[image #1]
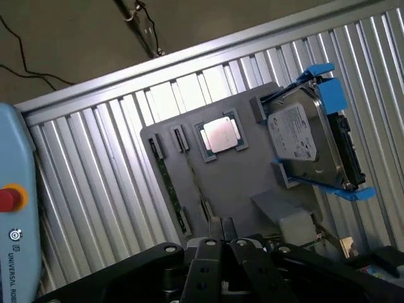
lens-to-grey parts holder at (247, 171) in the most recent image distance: 35.4 centimeters
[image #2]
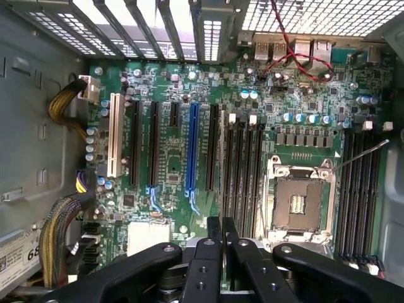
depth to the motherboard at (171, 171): 27.0 centimeters
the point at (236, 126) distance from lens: 26.0 centimeters
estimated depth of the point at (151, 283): 9.5 centimeters
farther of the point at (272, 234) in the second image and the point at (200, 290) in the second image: the point at (272, 234) in the second image
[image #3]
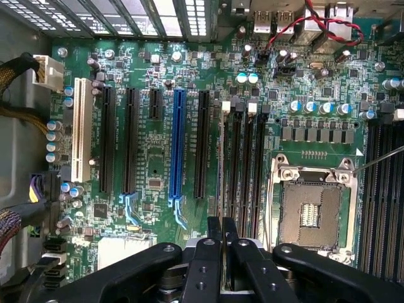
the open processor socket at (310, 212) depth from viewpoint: 21.2 centimeters
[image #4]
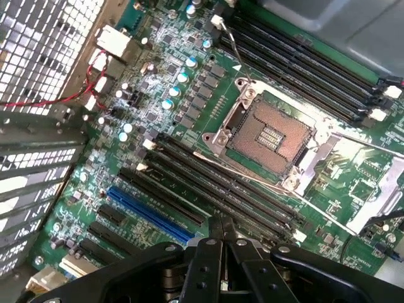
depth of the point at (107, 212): 22.8 centimeters
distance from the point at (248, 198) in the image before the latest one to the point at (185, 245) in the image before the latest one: 6.9 centimeters
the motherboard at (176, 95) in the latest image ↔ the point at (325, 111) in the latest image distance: 12.8 centimeters
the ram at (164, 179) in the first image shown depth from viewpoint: 33.1 centimeters
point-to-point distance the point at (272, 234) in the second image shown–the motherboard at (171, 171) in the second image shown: 12.8 centimeters
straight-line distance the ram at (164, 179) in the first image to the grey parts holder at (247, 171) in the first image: 11.6 centimeters
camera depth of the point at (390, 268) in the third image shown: 21.0 centimeters
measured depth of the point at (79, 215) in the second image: 24.3 centimeters
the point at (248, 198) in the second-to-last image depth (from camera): 21.3 centimeters
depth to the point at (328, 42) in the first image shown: 35.7 centimeters
